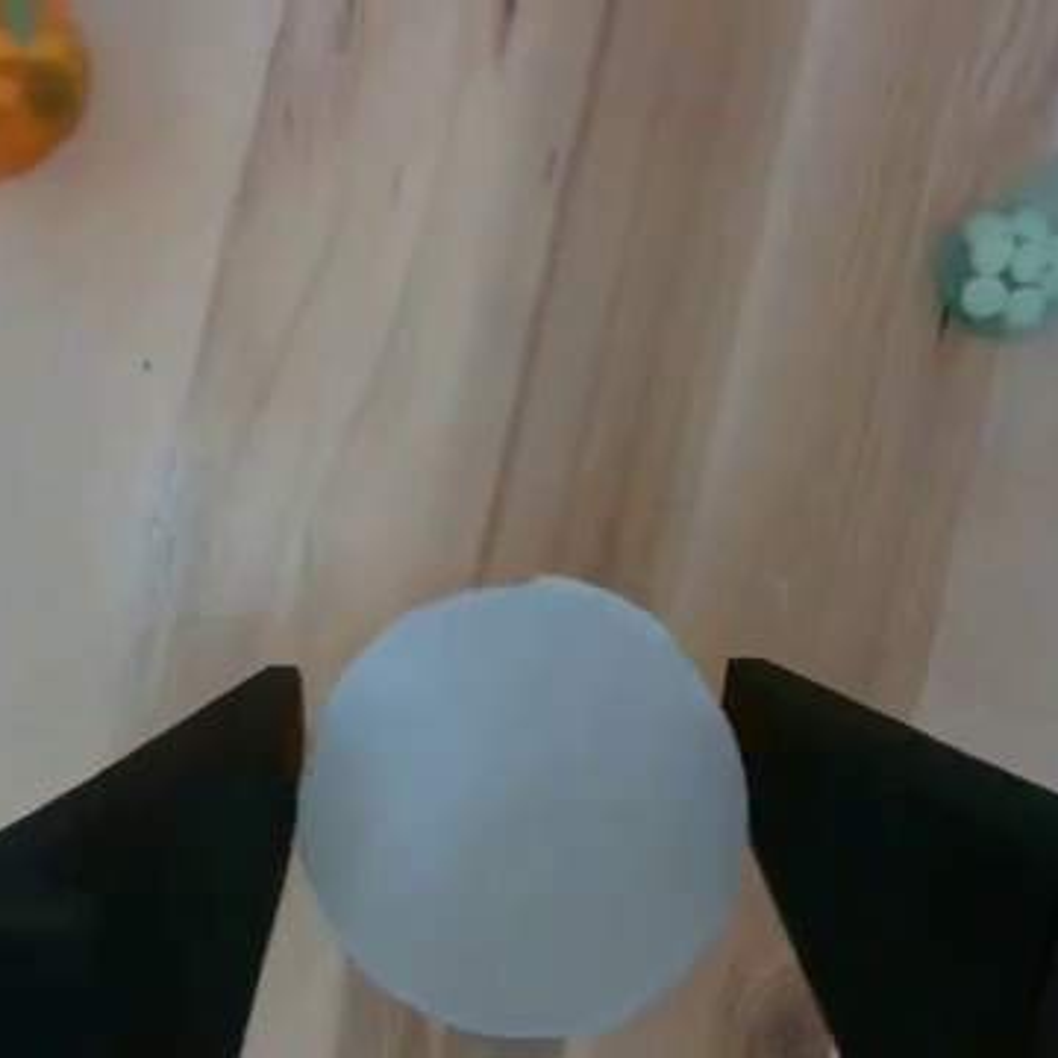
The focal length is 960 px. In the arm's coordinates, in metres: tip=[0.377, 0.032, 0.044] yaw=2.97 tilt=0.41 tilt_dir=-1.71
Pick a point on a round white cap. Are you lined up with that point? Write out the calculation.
Round white cap: pixel (524, 833)
Going straight down, the gripper lands at: (508, 704)
Error right in the image: about 0.001 m
Error up in the image: about -0.011 m
Image right, in the arm's axes = (cos(yaw), sin(yaw)) = (cos(2.97), sin(2.97)) = (-0.985, 0.171)
Image up, in the arm's axes = (-sin(yaw), cos(yaw)) = (-0.171, -0.985)
Move = error right * image right + error up * image up = 0.001 * (-0.985, 0.171) + (-0.011) * (-0.171, -0.985) = (0.001, 0.011) m
Goal = tip + move = (0.377, 0.032) + (0.001, 0.011) = (0.378, 0.043) m
Distance to move = sqrt(0.001^2 + 0.011^2) = 0.011 m
Lined up (within 0.02 m)? 0.011 < 0.02, so yes
